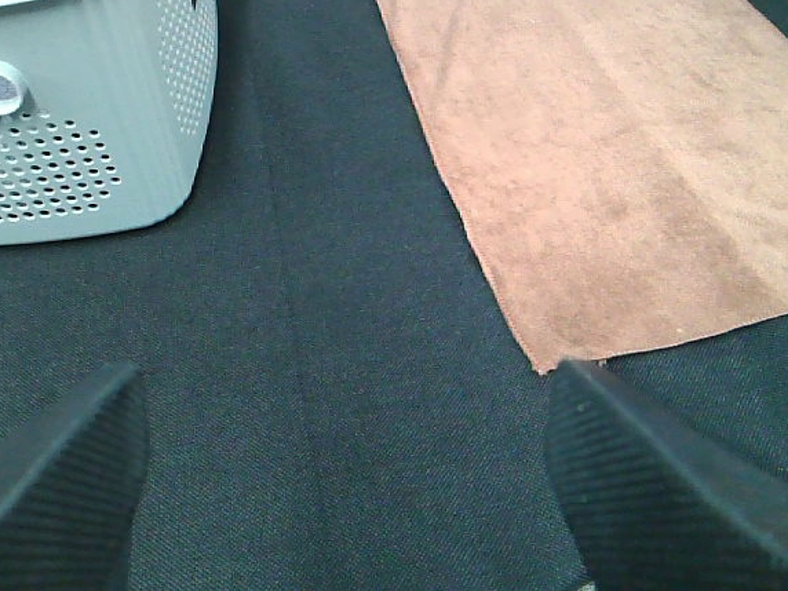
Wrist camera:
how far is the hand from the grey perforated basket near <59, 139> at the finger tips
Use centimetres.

Around 33.1 centimetres to the grey perforated basket near <59, 139>.

